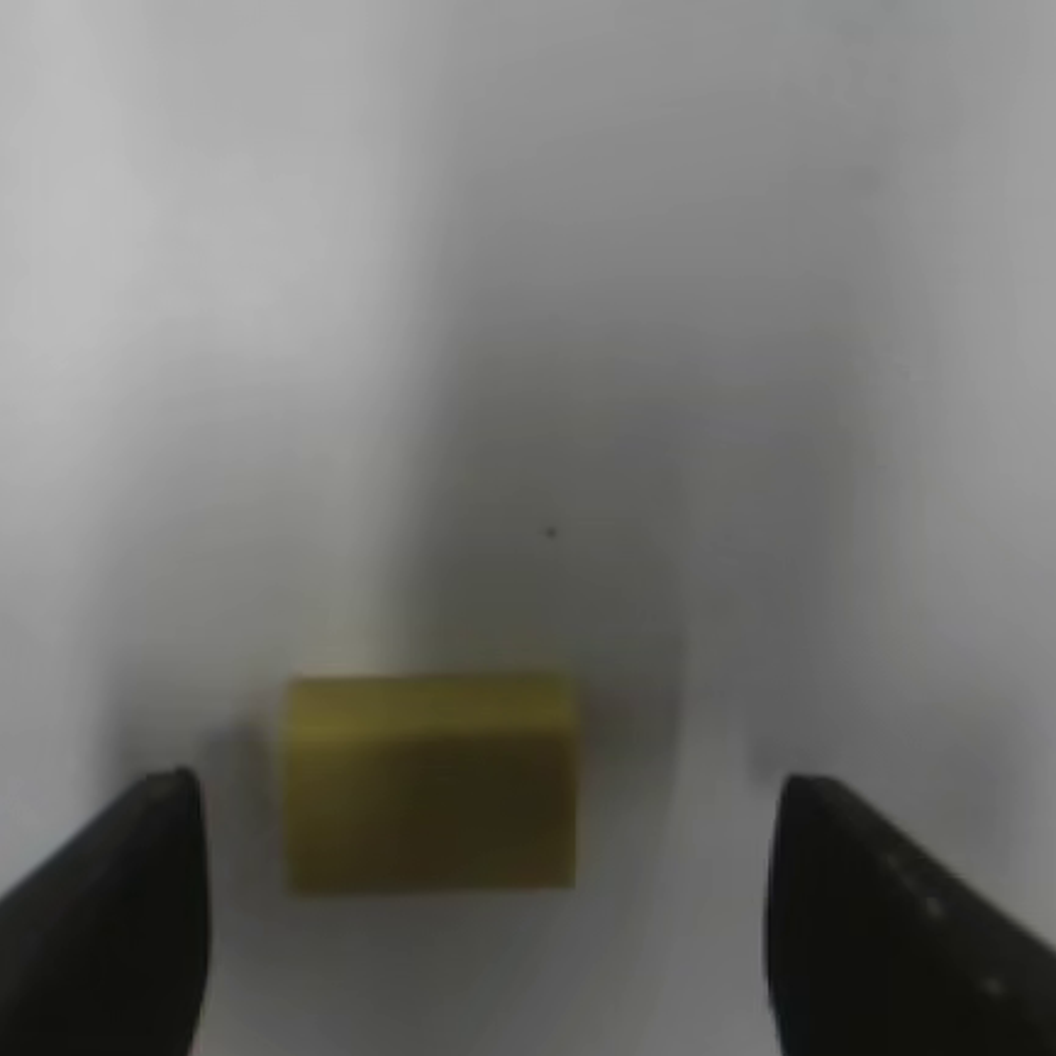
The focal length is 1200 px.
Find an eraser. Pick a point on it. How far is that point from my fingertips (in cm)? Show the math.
Where the fingertips would meet: at (485, 898), depth ≈ 12.0 cm
Eraser: at (428, 781), depth ≈ 12.5 cm
Ahead = object depth - fingertip depth = 12.5 - 12.0 = 0.5 cm
Right of the fingertips ≈ -0.6 cm
Down from the fingertips ≈ -1.1 cm
Straight-line distance = √(ahead² + right² + down²) = √(0.5² + (-0.6)² + (-1.1)²) = 1.3 cm
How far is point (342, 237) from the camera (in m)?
0.12
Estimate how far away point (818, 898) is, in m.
0.10
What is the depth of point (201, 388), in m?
0.12
